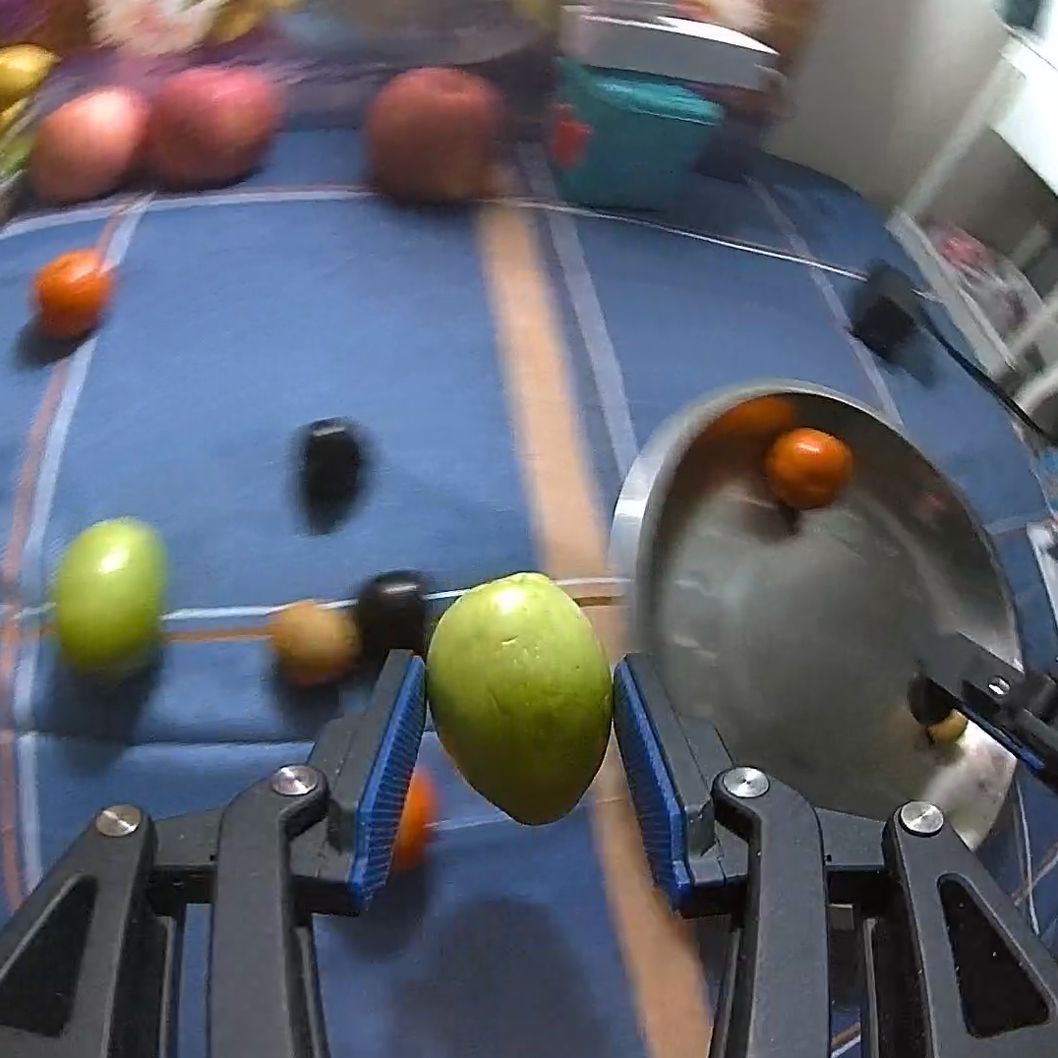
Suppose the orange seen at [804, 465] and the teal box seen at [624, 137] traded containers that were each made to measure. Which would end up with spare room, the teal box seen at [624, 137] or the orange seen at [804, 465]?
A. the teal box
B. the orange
B
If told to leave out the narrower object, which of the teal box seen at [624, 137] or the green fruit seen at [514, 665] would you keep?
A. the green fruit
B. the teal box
B
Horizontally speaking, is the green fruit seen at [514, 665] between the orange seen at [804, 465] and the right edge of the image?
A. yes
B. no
B
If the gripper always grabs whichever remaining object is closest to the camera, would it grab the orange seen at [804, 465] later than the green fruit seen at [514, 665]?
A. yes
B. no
A
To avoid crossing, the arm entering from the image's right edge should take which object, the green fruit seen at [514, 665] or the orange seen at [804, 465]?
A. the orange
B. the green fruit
A
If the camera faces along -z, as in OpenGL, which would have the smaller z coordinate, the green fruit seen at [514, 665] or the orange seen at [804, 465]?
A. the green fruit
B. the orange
B
